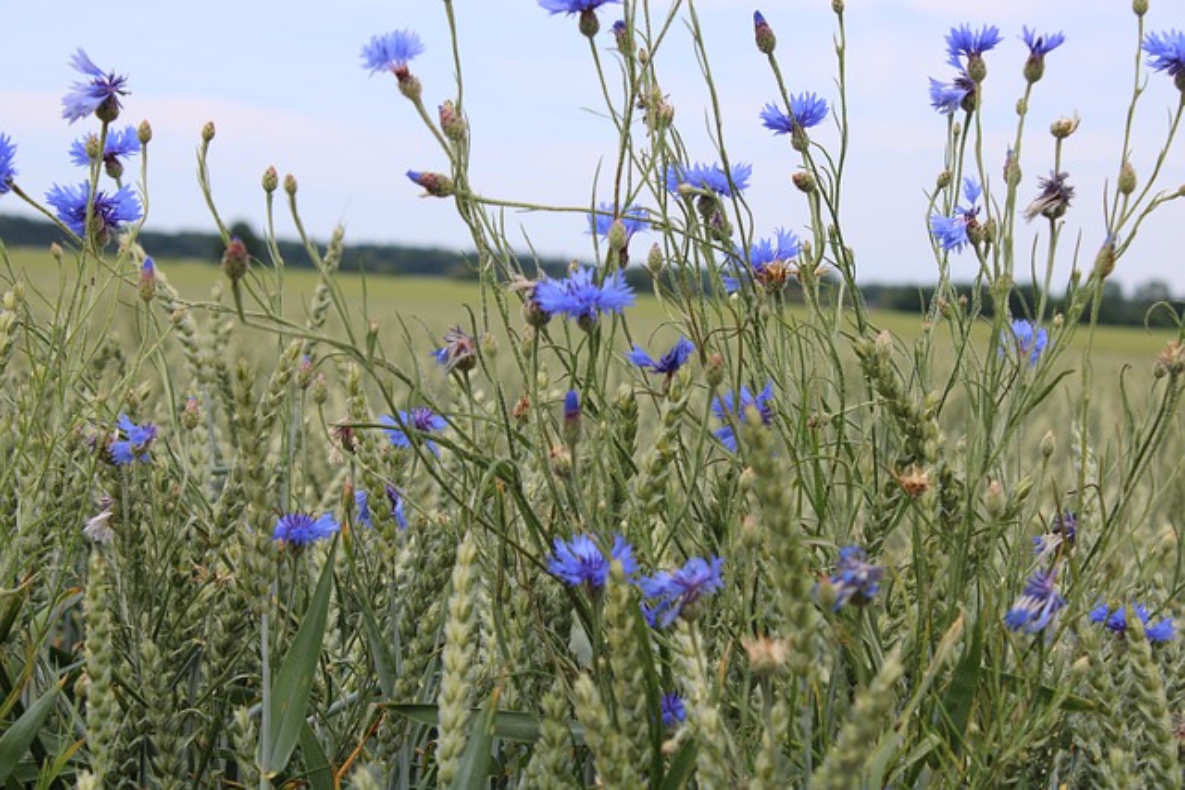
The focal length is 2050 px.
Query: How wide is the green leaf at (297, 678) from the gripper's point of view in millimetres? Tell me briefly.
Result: Approximately 16 mm.
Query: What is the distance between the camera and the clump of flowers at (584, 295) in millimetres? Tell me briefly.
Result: Estimated at 921 mm.
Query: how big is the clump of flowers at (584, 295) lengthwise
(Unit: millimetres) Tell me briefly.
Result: close to 45 mm
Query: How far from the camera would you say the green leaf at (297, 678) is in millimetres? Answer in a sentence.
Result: That's 925 mm.
